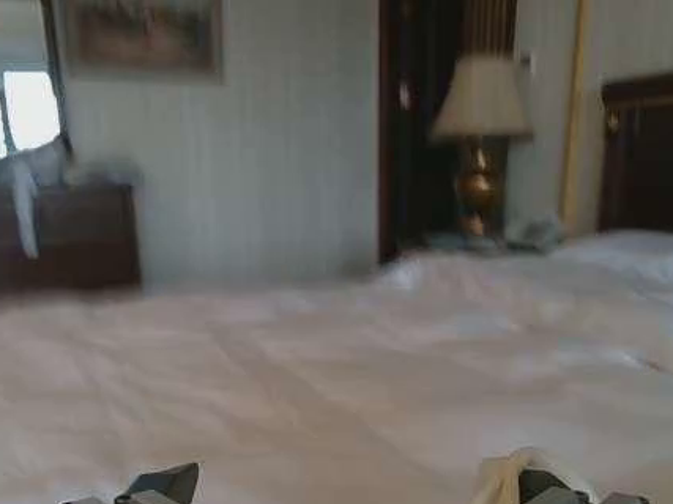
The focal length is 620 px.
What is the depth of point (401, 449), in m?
0.75
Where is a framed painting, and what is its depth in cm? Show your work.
Pixel: (142, 10)
Edge pixels: (64, 7), (220, 14)
Apparent size = √((220 - 64)² + (14 - 7)²) = 156 px
True size ≈ 79.0 cm
Distance from the camera = focal length · true size / apparent size = 620 · 79.0 / 156 = 314.0 cm
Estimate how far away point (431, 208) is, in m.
3.73
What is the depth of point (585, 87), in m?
2.39
